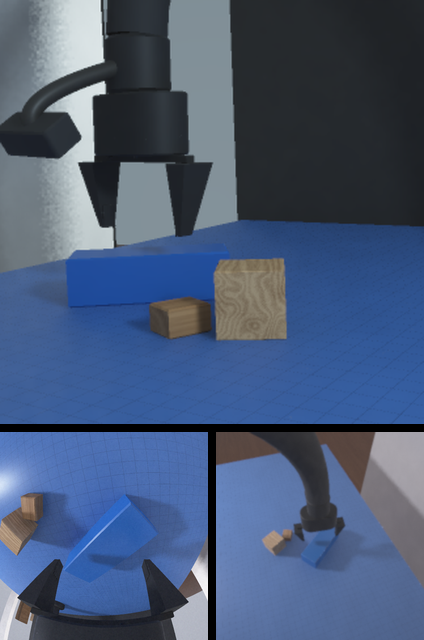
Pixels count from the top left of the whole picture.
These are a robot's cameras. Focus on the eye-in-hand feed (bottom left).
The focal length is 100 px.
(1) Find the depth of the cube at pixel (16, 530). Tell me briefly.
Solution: It's roughly 0.106 m from the lens.
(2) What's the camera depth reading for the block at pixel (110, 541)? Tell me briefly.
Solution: Somewhere near 0.109 m.
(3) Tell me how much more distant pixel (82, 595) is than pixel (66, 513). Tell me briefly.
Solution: Roughly 0.148 m.
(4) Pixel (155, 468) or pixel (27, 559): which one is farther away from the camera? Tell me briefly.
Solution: Pixel (27, 559), I'd say.
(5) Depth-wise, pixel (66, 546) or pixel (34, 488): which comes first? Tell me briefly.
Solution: pixel (34, 488)
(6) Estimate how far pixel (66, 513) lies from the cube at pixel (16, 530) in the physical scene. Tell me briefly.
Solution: The distance is about 0.077 m.
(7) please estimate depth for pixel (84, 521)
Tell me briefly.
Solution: Approximately 0.141 m.
